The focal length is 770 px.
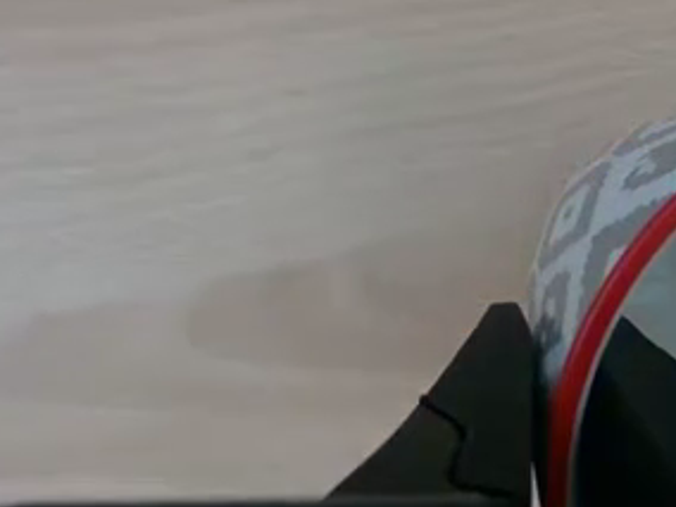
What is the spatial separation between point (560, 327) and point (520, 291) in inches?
4.43

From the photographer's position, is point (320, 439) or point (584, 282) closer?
point (584, 282)

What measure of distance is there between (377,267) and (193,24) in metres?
0.076

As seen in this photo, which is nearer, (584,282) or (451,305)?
(584,282)

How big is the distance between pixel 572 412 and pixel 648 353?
14 millimetres

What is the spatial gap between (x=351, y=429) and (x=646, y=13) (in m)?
0.132

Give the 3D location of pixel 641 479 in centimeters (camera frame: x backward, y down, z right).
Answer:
(-6.7, 2.1, 2.7)

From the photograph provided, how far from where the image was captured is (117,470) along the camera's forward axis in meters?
0.209

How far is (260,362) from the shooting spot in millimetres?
203

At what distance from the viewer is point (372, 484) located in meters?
0.062

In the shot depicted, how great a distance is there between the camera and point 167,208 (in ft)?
0.663

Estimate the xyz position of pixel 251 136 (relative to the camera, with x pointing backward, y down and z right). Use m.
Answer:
(-0.199, -0.029, -0.021)

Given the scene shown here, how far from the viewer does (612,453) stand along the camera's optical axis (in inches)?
2.92

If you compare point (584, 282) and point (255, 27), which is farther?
point (255, 27)

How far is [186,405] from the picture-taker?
206 mm

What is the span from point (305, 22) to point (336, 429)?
0.104 m

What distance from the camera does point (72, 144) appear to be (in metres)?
0.203

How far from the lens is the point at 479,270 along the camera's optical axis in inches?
7.72

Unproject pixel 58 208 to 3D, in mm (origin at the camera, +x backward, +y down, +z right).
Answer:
(-204, -11, -67)

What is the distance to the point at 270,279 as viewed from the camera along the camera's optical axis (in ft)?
0.660

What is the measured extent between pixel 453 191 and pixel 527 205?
0.064ft
